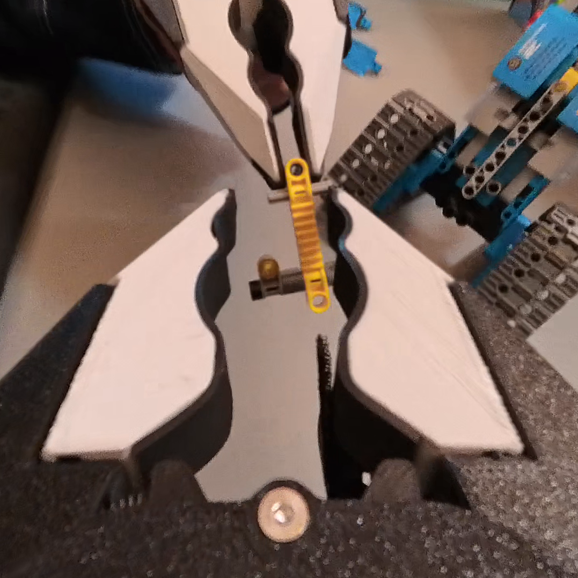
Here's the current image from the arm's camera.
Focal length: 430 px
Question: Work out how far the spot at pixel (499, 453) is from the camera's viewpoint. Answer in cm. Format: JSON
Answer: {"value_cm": 6.6}

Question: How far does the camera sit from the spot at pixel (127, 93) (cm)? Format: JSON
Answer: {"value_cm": 33.6}

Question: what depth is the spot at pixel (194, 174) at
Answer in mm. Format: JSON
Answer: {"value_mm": 311}

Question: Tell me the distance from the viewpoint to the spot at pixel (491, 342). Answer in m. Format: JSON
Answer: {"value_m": 0.081}

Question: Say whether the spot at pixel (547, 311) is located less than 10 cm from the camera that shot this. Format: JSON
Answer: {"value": false}

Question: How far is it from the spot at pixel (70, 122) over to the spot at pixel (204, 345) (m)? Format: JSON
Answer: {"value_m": 0.310}

